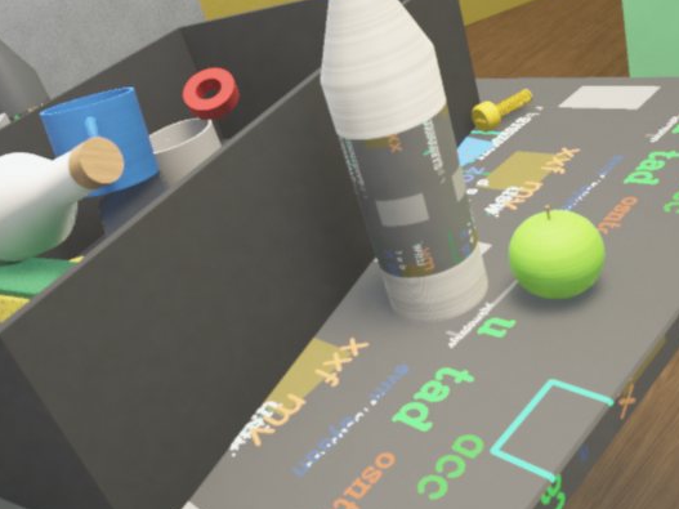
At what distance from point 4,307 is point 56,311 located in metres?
0.157

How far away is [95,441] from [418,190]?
0.824 ft

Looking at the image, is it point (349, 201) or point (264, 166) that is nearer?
point (264, 166)

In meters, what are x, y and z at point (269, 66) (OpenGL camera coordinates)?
(-0.090, 0.244, -0.917)

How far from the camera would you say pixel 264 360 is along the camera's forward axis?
503 mm

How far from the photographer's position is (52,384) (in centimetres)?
35.7

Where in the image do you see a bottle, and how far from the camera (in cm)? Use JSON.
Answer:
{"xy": [392, 121], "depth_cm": 44.8}

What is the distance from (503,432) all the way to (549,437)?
0.086 feet

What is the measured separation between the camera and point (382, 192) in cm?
47.8

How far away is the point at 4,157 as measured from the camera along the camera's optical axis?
20.03 inches

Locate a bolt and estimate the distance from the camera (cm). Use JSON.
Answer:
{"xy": [492, 115], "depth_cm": 76.7}

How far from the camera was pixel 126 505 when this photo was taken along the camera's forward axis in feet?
1.316

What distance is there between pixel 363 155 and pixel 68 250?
0.484 m

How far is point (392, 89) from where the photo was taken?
439 mm

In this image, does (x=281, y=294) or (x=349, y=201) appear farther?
(x=349, y=201)

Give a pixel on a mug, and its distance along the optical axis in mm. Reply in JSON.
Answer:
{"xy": [107, 124], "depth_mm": 648}

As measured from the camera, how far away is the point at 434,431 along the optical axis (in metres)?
0.435

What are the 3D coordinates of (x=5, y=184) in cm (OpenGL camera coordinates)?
(-23.2, 4.8, -48.4)

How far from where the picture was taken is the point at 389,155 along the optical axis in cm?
46.0
